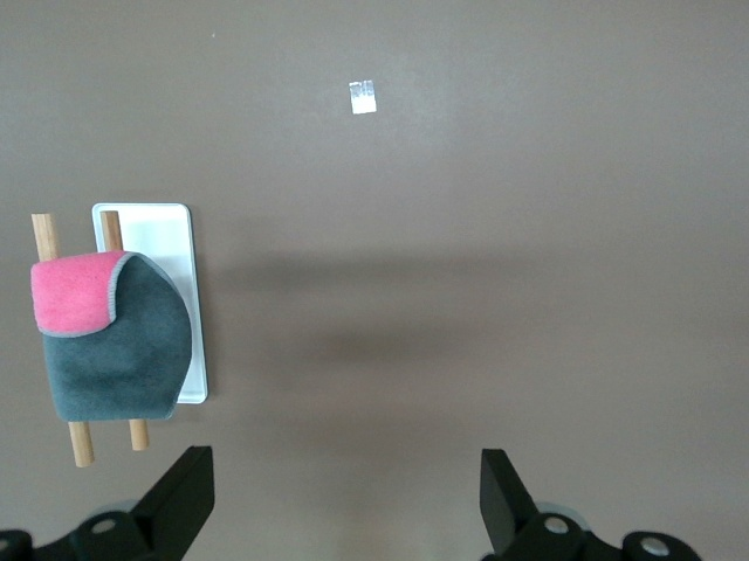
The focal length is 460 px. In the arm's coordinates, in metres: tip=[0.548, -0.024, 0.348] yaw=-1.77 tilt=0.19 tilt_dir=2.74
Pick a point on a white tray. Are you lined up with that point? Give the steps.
White tray: pixel (157, 230)
Going straight down, the gripper lands at: (380, 255)
Error right in the image: about -0.243 m
Error up in the image: about 0.033 m
Image right, in the arm's axes = (cos(yaw), sin(yaw)) = (cos(-1.77), sin(-1.77)) = (-0.198, -0.980)
Image up, in the arm's axes = (-sin(yaw), cos(yaw)) = (0.980, -0.198)
Move = error right * image right + error up * image up = -0.243 * (-0.198, -0.980) + 0.033 * (0.980, -0.198) = (0.080, 0.232) m
Target = tip + move = (0.548, -0.024) + (0.080, 0.232) = (0.628, 0.208) m
Length of the move = sqrt(0.080^2 + 0.232^2) = 0.245 m
Lined up (within 0.02 m)? 0.245 >= 0.02, so no
